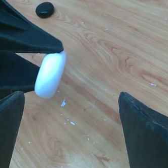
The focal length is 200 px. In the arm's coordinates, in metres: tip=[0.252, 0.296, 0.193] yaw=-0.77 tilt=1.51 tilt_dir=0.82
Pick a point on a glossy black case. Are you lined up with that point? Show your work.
Glossy black case: pixel (44, 9)
Spot straight below the gripper: (100, 156)
Gap right in the image ≈ -0.117 m
Gap up in the image ≈ 0.349 m
Image right, in the arm's axes = (cos(yaw), sin(yaw)) = (cos(-0.77), sin(-0.77)) = (0.718, -0.696)
Image up, in the arm's axes = (-sin(yaw), cos(yaw)) = (0.696, 0.718)
Move = gap right × image right + gap up × image up = -0.117 × (0.718, -0.696) + 0.349 × (0.696, 0.718) = (0.159, 0.332) m
Goal = tip + move = (0.252, 0.296) + (0.159, 0.332) = (0.411, 0.628) m
Distance to move = √(0.159² + 0.332²) = 0.368 m
Lined up (within 0.02 m)? 0.368 ≥ 0.02, so no
